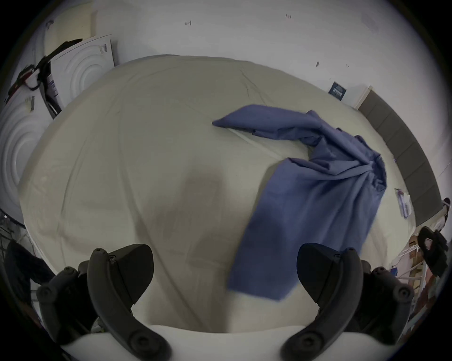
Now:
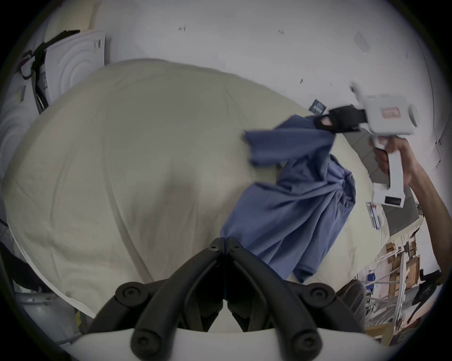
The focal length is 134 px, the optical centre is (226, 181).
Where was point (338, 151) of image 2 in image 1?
[363, 133]
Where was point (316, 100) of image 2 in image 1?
[334, 83]
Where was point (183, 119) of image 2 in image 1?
[204, 104]
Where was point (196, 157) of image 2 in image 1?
[222, 140]
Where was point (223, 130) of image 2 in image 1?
hidden
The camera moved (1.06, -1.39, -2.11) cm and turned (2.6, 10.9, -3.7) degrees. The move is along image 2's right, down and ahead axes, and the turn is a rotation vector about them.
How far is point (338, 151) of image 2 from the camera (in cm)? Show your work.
In image 1: (363, 133)
Lens distortion: too large to triangulate
Depth by eye ≈ 60.0 cm
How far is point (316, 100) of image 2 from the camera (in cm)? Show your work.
In image 1: (334, 83)
Lens distortion: too large to triangulate
Depth by eye ≈ 88.6 cm
